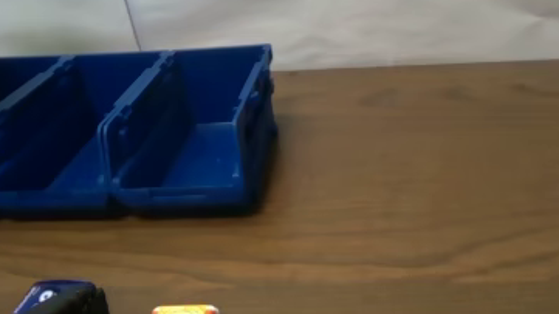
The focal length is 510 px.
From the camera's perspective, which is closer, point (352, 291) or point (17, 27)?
point (352, 291)

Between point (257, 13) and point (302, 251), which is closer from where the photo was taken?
point (302, 251)

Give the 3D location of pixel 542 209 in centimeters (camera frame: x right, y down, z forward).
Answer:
(19.2, 3.9, 34.9)

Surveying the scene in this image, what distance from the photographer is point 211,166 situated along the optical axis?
17.85 inches

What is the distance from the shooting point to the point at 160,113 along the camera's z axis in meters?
0.45

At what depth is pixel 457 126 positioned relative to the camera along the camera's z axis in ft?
1.51

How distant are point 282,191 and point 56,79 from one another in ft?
0.74

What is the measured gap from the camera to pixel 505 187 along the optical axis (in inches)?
14.85

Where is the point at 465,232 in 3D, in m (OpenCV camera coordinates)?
(0.130, 0.053, 0.342)

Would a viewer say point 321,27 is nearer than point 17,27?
Yes

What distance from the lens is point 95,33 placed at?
24.33 inches

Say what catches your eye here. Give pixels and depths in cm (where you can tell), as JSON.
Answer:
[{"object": "tray", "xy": [189, 155], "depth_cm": 47.3}, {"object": "blue box", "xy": [50, 299]}]

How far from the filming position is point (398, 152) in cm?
43.9

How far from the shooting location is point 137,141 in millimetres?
408

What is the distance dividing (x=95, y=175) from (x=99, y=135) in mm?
103

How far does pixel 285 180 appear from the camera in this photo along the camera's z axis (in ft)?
1.40

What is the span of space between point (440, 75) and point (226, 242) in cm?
32.6

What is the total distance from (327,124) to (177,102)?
5.56 inches
